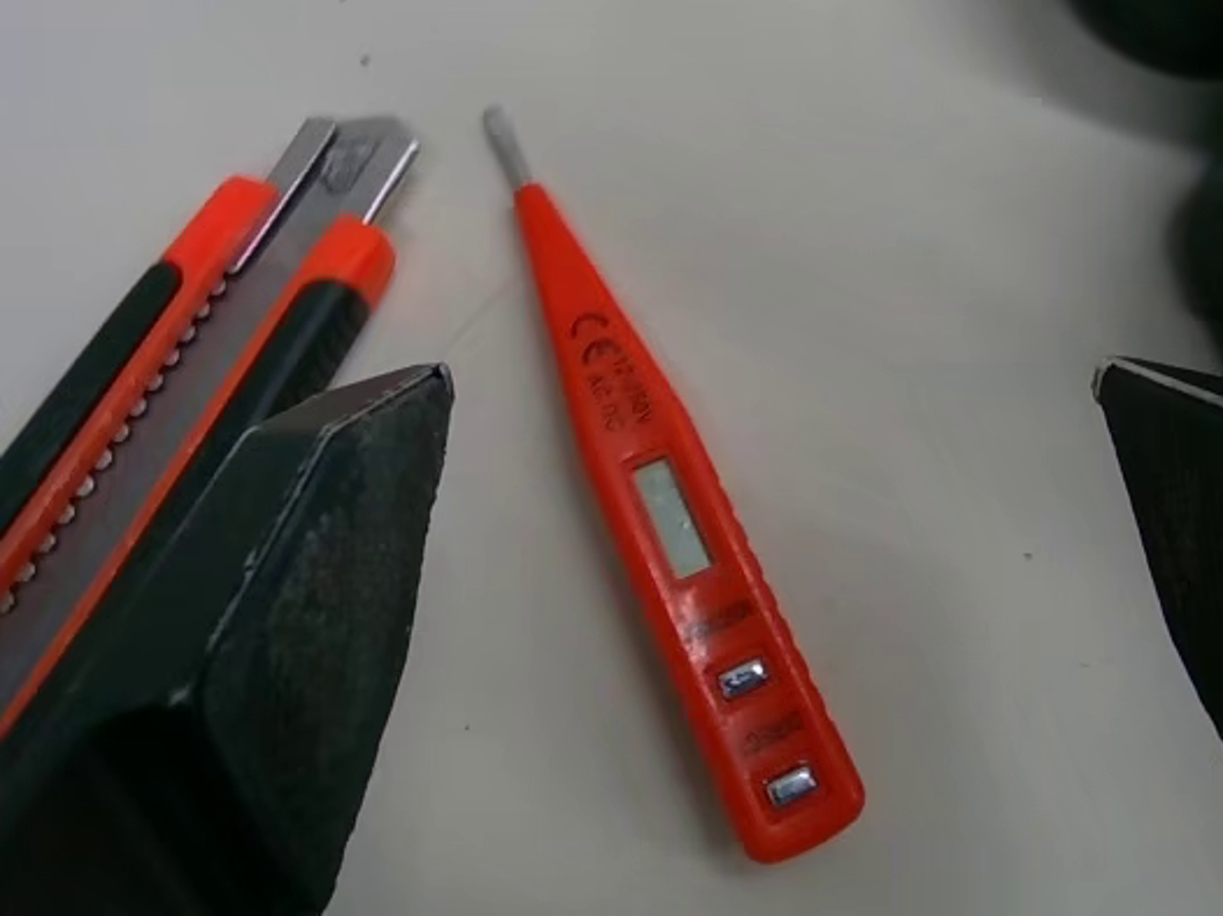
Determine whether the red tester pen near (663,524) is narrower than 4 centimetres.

Yep

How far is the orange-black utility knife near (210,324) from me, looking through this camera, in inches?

6 inches from the camera.

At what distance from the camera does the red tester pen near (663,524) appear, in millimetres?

Roughly 135 millimetres from the viewpoint.

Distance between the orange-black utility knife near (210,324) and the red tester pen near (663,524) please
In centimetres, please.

Close to 8 centimetres.

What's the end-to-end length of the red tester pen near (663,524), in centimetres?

It's about 11 centimetres long.

